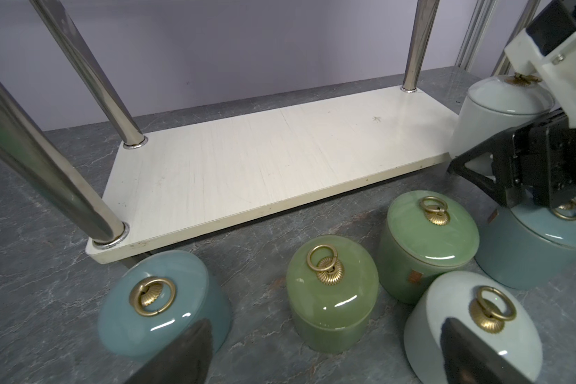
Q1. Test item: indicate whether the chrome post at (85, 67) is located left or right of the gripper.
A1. I'd say left.

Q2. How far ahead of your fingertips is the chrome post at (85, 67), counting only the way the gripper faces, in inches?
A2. Around 9.0 in to go.

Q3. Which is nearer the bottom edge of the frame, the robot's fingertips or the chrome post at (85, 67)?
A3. The robot's fingertips are nearer the bottom of the frame than the chrome post at (85, 67).

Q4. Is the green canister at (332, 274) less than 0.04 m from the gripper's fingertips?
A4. No.

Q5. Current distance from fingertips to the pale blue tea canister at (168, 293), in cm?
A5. I'd put it at 13.4 cm.

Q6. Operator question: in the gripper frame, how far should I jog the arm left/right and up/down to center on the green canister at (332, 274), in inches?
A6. The gripper should go 0.4 in right and 1.5 in down.

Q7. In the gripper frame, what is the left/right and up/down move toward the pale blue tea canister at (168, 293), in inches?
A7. Shift 4.4 in left and 1.8 in down.

